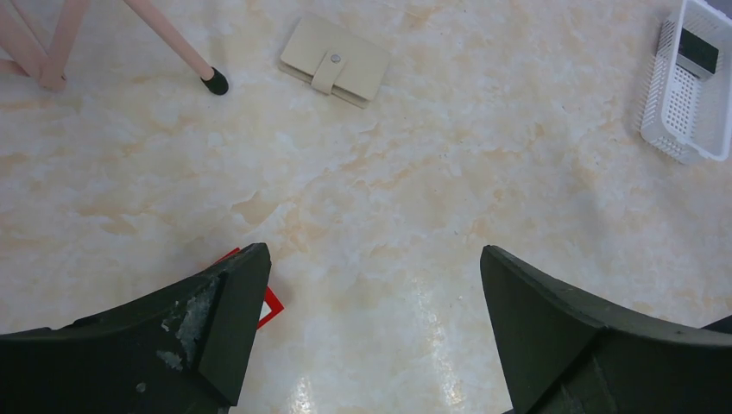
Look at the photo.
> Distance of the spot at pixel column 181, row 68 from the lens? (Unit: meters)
0.370 meters.
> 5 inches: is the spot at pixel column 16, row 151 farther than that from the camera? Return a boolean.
True
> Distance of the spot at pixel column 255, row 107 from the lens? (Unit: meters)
0.378 meters.
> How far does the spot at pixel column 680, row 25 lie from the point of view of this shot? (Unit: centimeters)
52.7 centimeters.
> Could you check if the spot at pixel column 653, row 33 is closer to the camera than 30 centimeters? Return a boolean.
False
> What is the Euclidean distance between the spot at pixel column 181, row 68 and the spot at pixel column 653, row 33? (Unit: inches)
26.6 inches.
